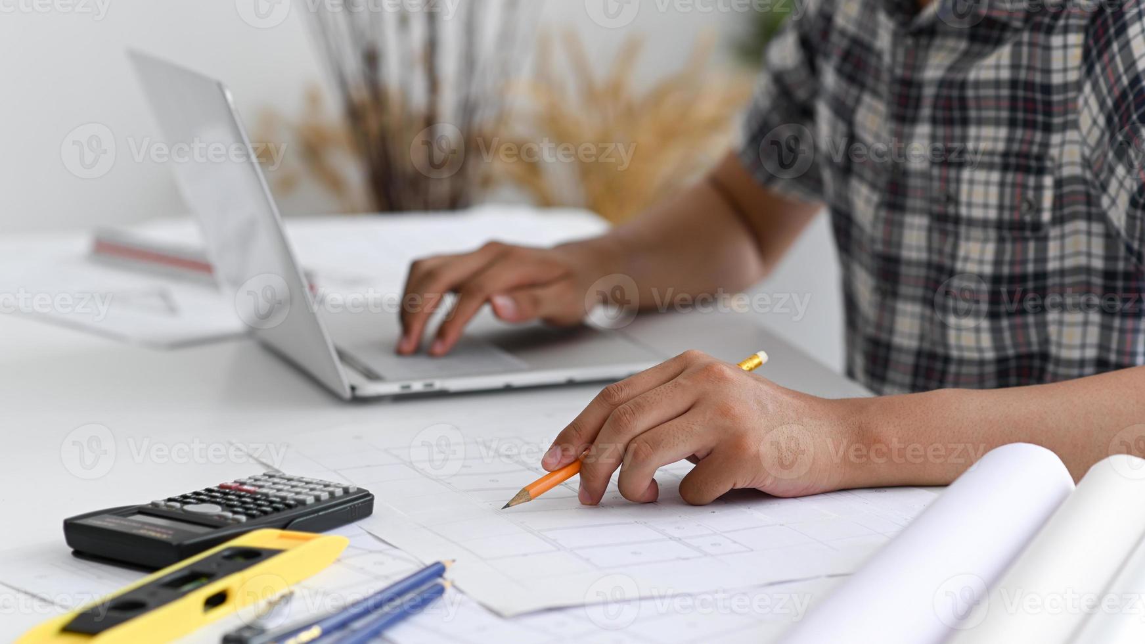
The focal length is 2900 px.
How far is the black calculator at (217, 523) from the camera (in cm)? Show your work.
Endpoints: (73, 553), (361, 488)
Actual size ≈ 14.5 cm
Size in pixels = √((361 - 73)² + (553 - 488)²) = 295 px
Distance from the camera = focal length × actual size / size in pixels = 2900 × 14.5 / 295 = 142.5 cm
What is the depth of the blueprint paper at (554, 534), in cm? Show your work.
Endpoints: (277, 459), (931, 496)
Actual size ≈ 33.0 cm
Size in pixels = √((931 - 277)² + (496 - 459)²) = 655 px
Distance from the camera = focal length × actual size / size in pixels = 2900 × 33.0 / 655 = 146.1 cm
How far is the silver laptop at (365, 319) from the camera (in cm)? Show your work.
Endpoints: (130, 50), (641, 370)
Actual size ≈ 36.0 cm
Size in pixels = √((641 - 130)² + (370 - 50)²) = 603 px
Distance from the camera = focal length × actual size / size in pixels = 2900 × 36.0 / 603 = 173.1 cm
